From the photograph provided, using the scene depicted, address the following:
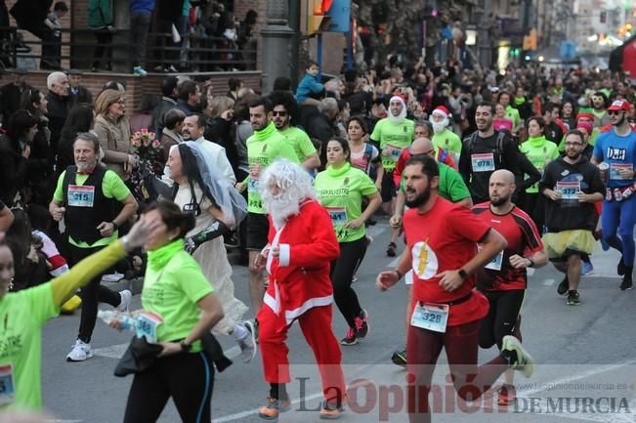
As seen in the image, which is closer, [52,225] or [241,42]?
[52,225]

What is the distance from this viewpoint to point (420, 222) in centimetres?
725

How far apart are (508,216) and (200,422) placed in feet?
11.1

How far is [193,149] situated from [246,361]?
163 centimetres

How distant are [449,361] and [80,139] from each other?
3714 millimetres

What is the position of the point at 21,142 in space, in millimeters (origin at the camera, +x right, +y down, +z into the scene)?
(-2766, -646, 11820)

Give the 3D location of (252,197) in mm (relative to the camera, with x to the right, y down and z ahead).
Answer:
(-568, -119, 11016)

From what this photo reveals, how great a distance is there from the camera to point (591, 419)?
26.7 feet

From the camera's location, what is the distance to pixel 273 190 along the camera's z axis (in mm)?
8055

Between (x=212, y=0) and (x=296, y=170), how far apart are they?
46.4 feet

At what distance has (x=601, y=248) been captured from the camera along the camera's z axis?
15969 millimetres

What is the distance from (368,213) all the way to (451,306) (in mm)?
3042

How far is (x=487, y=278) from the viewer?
348 inches

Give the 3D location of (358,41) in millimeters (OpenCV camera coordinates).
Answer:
(1014, -4303, 32125)

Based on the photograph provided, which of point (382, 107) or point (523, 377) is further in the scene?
point (382, 107)

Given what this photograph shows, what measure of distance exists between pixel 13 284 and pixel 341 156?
2863 millimetres

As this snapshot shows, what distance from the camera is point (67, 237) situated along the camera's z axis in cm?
1100

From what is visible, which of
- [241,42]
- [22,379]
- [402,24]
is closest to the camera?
[22,379]

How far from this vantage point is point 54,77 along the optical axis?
44.1 feet

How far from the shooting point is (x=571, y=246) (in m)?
12.4

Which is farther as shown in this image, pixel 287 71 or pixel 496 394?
pixel 287 71

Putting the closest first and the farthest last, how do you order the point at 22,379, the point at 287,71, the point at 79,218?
the point at 22,379, the point at 79,218, the point at 287,71

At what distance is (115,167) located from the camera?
1214cm
